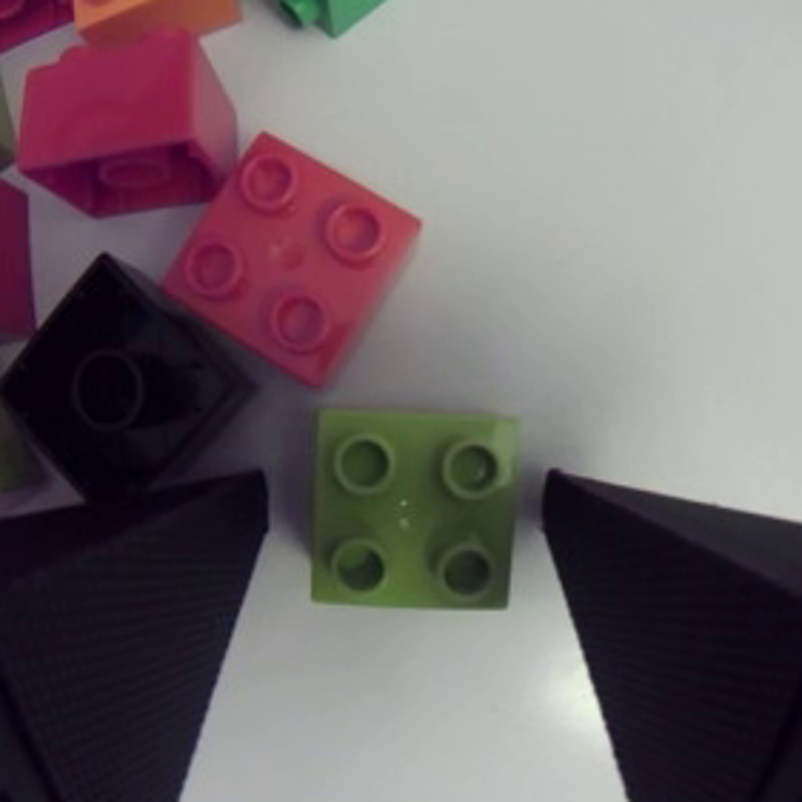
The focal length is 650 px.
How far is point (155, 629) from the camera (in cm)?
6.6
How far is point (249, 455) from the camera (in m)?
0.116
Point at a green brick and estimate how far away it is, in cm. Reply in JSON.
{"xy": [418, 503], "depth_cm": 9.7}
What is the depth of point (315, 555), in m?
0.095
